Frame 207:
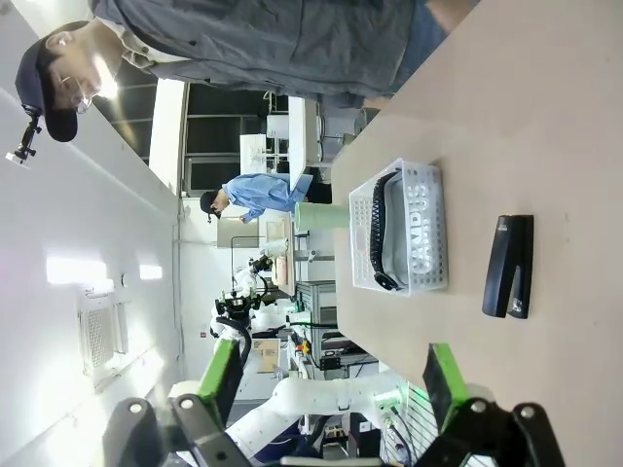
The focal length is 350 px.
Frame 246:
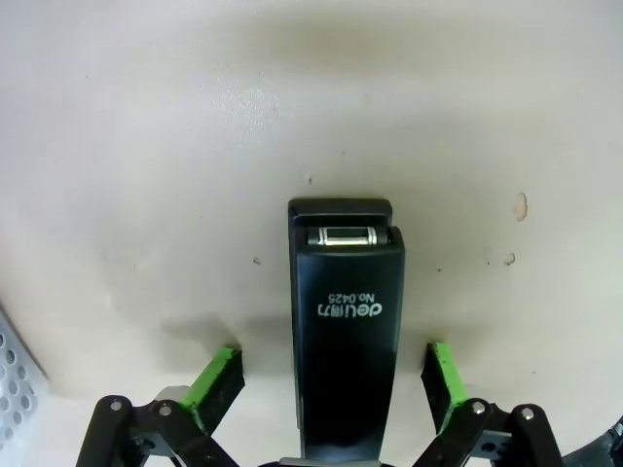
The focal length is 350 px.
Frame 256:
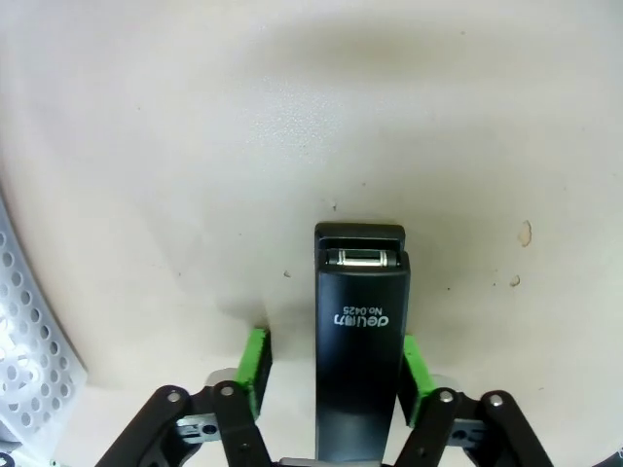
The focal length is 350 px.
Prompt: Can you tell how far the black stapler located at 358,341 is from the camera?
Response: Approximately 10.7 cm.

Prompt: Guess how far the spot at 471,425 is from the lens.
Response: Approximately 9.3 cm.

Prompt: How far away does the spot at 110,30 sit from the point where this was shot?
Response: Approximately 9.5 cm.

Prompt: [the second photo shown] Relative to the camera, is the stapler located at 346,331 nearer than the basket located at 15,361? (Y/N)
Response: Y.

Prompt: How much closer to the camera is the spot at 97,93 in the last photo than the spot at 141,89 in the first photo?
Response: 444.5 cm.

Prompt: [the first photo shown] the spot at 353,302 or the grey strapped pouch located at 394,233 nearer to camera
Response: The grey strapped pouch located at 394,233.

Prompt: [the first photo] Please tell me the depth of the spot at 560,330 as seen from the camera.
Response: Approximately 30.1 cm.

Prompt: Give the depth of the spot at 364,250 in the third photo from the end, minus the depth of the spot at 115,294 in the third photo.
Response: 60.9 cm.

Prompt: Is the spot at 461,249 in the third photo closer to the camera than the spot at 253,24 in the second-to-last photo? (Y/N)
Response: N.

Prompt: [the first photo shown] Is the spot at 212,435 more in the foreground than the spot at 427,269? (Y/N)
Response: Y.

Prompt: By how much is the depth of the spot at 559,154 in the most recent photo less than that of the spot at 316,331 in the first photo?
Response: 208.6 cm.

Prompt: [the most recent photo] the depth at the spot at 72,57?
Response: Approximately 10.1 cm.

